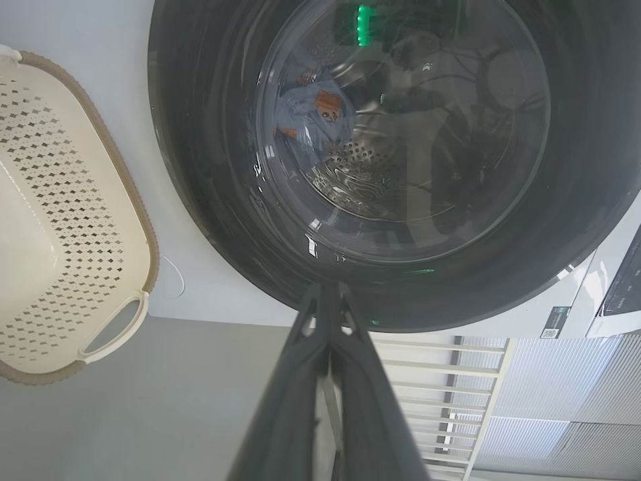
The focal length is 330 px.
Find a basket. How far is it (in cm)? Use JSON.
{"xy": [33, 241], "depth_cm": 39.2}
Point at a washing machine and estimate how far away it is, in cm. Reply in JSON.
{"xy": [455, 189], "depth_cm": 37.1}
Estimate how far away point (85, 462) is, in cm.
43.6
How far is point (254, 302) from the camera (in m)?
0.489
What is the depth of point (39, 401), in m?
0.383
